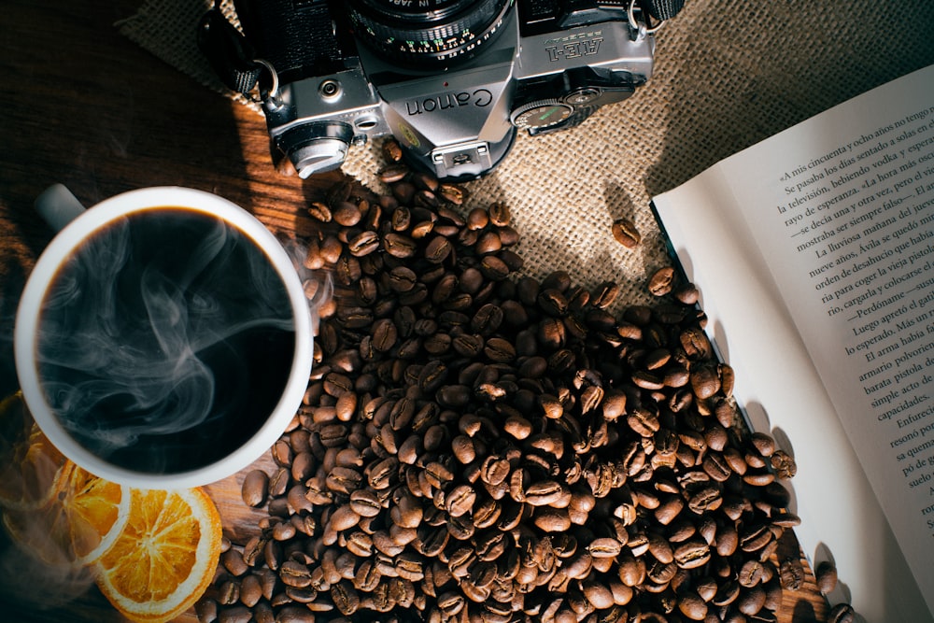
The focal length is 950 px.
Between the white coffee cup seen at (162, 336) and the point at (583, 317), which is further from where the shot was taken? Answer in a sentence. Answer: In this photo, of the point at (583, 317) and the white coffee cup seen at (162, 336), the more distant one is the point at (583, 317).
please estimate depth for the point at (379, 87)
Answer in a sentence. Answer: The camera sees the point at (379, 87) at a depth of 12.7 inches.
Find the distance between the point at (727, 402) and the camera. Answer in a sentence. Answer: Along the camera's viewing axis, the point at (727, 402) is 14.6 inches out.
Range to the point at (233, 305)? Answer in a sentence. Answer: The z-distance from the camera to the point at (233, 305) is 11.9 inches.
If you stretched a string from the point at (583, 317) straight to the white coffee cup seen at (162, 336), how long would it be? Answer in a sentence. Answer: Going straight from the point at (583, 317) to the white coffee cup seen at (162, 336) covers 6.4 inches.
